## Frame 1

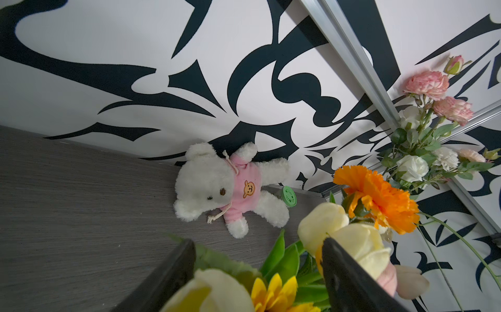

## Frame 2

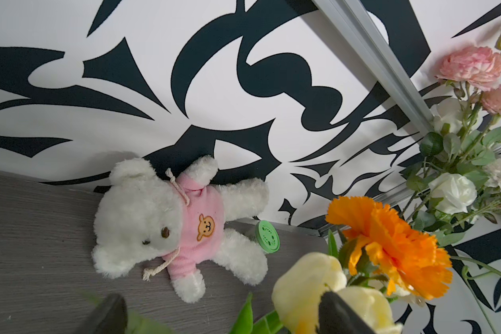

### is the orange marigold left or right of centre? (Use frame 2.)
right

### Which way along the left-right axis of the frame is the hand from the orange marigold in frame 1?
left

